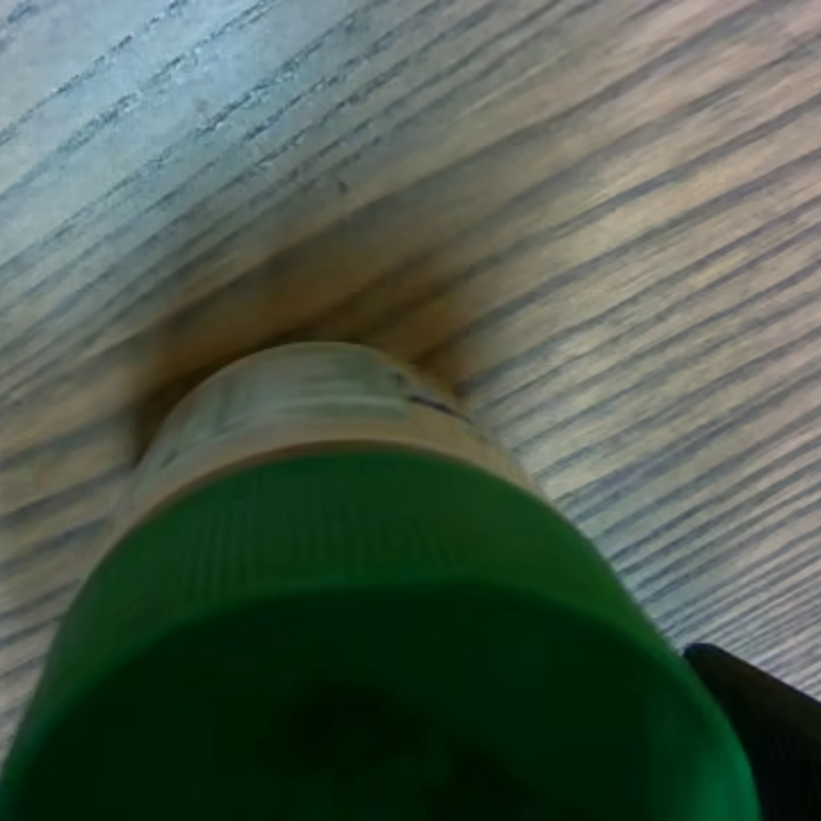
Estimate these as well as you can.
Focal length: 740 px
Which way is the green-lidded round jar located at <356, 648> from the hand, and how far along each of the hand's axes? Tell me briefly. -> Move 0.003 m to the right, 0.030 m up and 0.027 m back.
